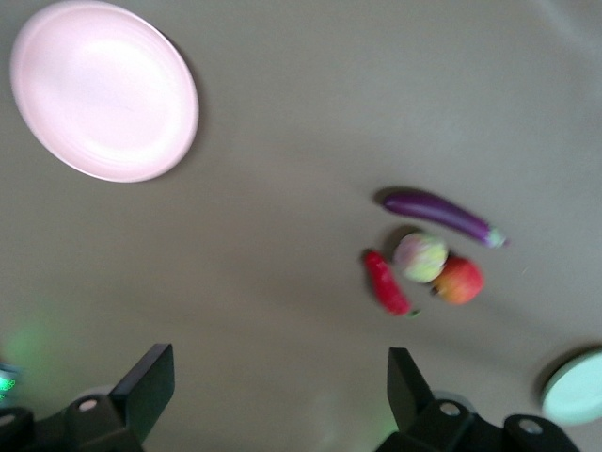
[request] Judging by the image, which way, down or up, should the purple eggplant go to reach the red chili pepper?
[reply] down
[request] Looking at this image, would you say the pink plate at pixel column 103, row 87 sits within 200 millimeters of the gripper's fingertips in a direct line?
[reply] nope
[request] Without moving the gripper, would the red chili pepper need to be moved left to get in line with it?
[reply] yep
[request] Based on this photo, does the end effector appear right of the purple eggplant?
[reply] nope
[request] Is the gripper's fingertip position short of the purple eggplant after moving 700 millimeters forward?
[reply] nope
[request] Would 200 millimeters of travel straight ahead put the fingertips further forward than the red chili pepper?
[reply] nope
